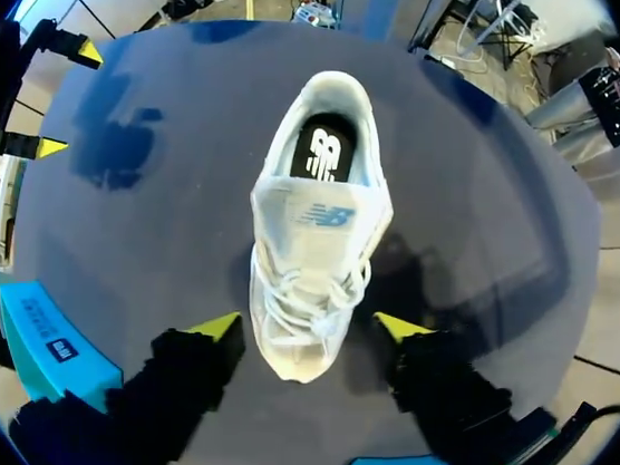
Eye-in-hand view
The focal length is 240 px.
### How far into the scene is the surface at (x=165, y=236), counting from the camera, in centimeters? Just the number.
26.1

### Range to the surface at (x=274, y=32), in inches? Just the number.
10.8

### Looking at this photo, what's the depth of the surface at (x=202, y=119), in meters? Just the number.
0.269

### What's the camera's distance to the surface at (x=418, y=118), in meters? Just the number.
0.266

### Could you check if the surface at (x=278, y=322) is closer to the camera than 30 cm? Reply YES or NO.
YES

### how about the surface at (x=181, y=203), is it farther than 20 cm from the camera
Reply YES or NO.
YES

